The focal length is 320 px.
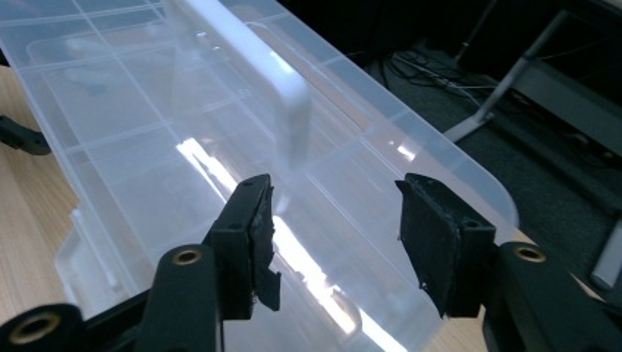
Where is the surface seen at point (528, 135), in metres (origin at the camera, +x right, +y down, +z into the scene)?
(1.147, -0.212, 1.663)

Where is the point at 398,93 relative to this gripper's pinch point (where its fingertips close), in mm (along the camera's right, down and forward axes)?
(453, -442, 1560)

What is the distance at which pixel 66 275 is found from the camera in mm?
268

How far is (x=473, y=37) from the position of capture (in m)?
1.794

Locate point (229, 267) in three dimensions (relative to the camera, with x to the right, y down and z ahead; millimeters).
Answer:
(-18, 21, 73)

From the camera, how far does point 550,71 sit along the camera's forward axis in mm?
1331

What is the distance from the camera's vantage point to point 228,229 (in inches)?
2.81

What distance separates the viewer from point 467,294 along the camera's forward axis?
7.5 centimetres

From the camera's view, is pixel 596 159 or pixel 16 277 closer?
pixel 16 277

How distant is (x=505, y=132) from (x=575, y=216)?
1.638ft

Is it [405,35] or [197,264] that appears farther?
[405,35]

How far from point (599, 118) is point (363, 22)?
105.7cm

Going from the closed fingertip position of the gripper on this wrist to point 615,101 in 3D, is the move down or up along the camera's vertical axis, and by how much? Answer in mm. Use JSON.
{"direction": "up", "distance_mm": 304}

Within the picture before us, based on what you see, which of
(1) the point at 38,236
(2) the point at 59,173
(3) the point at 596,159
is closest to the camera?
(1) the point at 38,236

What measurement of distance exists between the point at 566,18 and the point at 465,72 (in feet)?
2.355

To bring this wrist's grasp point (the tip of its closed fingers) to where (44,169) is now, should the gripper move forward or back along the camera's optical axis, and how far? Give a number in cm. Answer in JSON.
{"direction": "forward", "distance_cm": 21.0}

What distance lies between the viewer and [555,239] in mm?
1280

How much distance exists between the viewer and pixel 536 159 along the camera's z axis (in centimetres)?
155.9

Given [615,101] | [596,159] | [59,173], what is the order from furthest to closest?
[596,159] → [615,101] → [59,173]

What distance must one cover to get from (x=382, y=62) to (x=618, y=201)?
1325mm

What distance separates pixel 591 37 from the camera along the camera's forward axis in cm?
134.8

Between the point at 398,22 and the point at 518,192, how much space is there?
3.382 ft

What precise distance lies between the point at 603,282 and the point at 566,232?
0.216 metres

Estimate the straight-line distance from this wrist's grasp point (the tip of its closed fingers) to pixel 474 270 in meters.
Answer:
0.051

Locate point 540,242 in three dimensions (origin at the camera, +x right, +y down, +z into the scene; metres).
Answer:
(0.915, 0.266, 1.257)

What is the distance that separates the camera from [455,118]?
5.372 feet

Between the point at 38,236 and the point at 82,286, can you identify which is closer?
the point at 82,286
